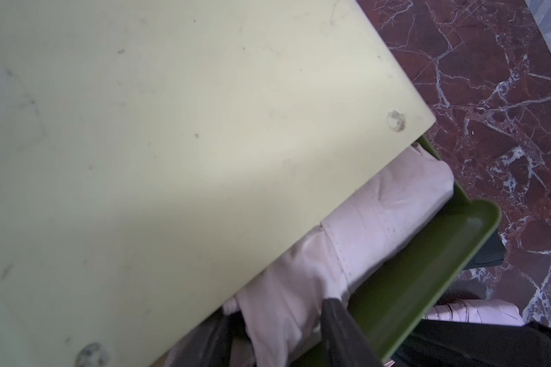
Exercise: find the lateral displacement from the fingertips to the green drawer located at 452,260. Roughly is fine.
right 8 centimetres
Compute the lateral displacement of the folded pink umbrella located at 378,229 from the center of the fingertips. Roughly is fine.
right 5 centimetres
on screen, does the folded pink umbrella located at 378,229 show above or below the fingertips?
above
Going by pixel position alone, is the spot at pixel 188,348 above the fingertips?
nope
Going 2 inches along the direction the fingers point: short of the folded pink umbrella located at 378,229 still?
nope
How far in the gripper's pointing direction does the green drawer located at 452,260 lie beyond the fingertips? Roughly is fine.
2 centimetres
